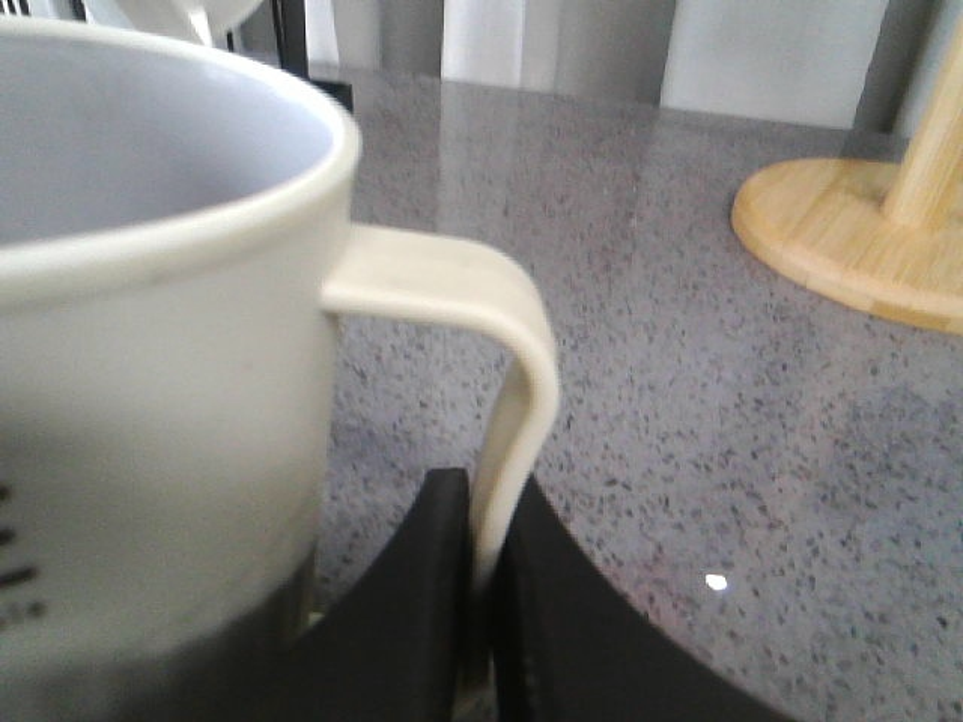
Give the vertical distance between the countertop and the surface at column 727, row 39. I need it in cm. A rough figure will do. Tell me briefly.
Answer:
It's 4 centimeters up.
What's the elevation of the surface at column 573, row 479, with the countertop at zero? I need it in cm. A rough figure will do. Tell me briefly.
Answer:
It's 0 centimeters up.
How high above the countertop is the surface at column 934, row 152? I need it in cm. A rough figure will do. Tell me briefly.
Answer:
Its height is 4 centimeters.
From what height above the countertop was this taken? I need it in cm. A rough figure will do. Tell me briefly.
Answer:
It's 13 centimeters up.
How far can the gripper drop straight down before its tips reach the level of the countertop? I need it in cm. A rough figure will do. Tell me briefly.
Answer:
The tips are 3 centimeters up.
